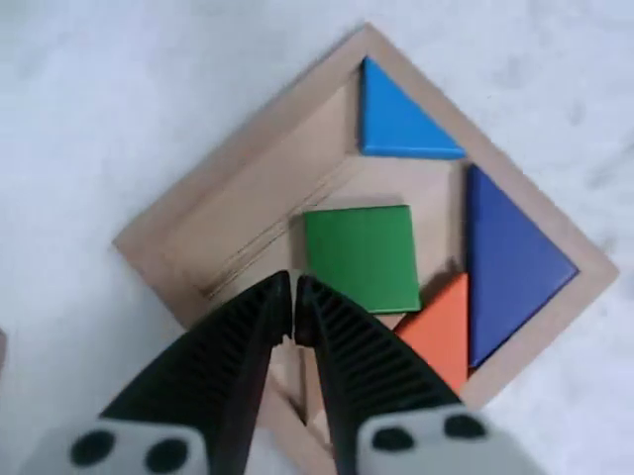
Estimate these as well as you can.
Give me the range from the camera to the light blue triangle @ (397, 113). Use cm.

17 centimeters

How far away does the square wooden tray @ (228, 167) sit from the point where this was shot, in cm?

17 centimeters

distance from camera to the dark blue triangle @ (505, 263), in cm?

16 centimeters

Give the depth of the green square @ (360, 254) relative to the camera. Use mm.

157 millimeters

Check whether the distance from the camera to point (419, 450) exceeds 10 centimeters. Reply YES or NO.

NO

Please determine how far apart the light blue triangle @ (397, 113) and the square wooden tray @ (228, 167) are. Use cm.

7 centimeters

